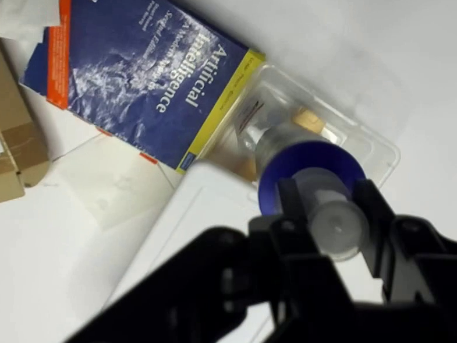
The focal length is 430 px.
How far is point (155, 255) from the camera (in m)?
0.509
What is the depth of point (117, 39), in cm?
50.6
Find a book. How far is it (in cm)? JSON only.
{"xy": [135, 66], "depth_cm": 51.5}
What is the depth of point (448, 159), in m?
0.624
